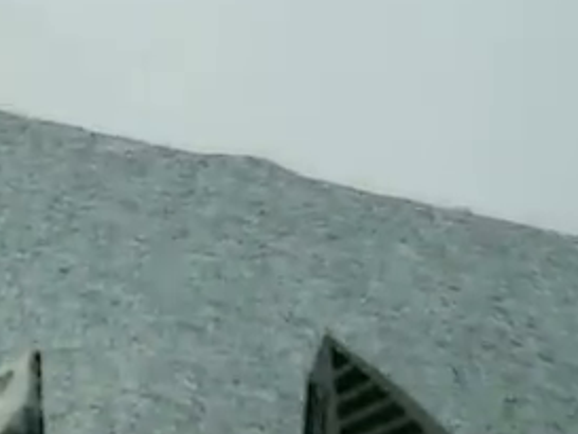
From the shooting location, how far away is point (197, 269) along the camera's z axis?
1.353ft

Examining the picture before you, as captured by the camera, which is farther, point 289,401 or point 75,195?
point 75,195

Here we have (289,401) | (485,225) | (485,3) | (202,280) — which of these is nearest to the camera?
(289,401)

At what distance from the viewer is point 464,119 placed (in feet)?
1.551

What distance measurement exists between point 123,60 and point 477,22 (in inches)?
6.78

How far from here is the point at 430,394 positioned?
37.1 cm

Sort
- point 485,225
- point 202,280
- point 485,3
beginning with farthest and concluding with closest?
point 485,225 > point 485,3 > point 202,280

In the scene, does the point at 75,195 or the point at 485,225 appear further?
the point at 485,225

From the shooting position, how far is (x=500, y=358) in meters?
0.397

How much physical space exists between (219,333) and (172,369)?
0.030 m

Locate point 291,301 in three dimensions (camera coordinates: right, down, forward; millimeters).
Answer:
(1, 35, 405)

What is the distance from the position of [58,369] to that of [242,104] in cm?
19.1

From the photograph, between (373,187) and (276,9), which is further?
(373,187)

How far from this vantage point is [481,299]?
0.429 metres

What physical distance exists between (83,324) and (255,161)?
161 mm

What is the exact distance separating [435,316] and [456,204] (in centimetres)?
9.6

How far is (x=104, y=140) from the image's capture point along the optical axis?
0.495 metres

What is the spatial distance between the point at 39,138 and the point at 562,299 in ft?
0.862

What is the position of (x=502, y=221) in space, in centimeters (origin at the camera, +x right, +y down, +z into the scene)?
(10.3, 0.2, 48.8)

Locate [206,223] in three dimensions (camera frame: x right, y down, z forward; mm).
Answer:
(-38, 3, 443)

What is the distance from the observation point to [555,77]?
0.455 m

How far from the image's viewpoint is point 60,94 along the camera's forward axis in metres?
0.499

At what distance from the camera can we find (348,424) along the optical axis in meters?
0.116
